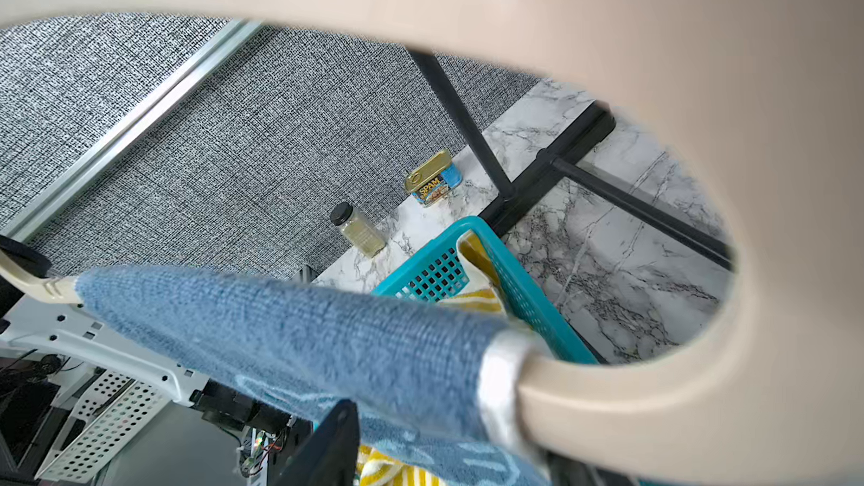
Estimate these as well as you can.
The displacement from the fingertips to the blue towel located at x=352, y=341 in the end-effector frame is 24 mm left, 26 mm up and 0 mm back.
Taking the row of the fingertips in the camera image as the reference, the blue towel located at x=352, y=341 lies above it.
